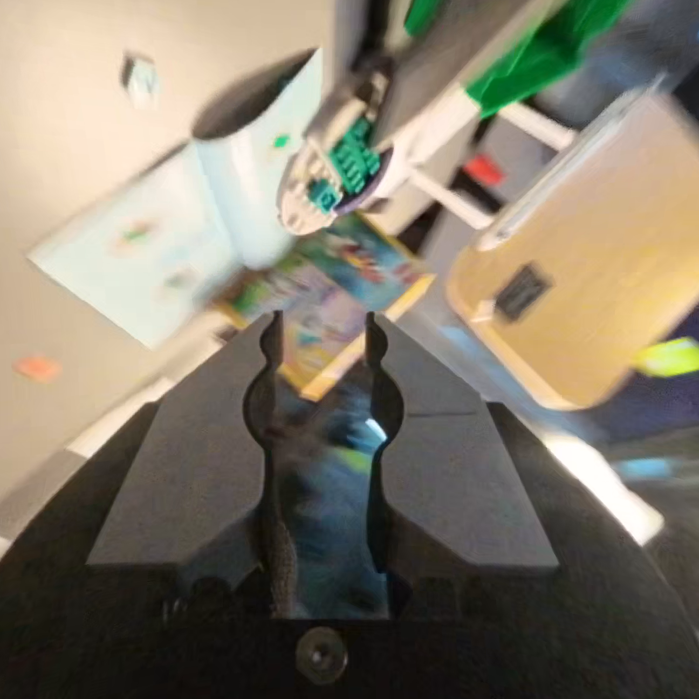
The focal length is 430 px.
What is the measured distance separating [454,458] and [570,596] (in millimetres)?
27

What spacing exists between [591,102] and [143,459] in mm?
2987

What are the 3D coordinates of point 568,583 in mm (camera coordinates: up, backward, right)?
(-33, -63, 30)

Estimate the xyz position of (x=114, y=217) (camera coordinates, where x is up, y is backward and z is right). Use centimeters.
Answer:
(8.5, -27.5, -15.4)

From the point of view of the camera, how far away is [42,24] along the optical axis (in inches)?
6.92

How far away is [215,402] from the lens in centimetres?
9.4

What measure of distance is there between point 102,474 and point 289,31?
305 millimetres

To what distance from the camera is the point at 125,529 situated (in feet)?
0.22

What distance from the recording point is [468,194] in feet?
6.22

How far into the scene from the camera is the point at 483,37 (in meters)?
0.10

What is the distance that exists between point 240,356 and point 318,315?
357 millimetres

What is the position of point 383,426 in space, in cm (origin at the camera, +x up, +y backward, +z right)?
(-1.8, -10.2, 0.7)

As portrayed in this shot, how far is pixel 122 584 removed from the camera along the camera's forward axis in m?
0.06

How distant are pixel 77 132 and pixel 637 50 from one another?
3.02 meters

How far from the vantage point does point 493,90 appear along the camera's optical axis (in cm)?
37.7

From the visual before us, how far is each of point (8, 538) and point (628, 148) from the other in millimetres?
848

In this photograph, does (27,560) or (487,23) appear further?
(487,23)

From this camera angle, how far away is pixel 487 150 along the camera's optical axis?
248.1 centimetres

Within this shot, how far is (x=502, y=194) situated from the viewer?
254.9cm
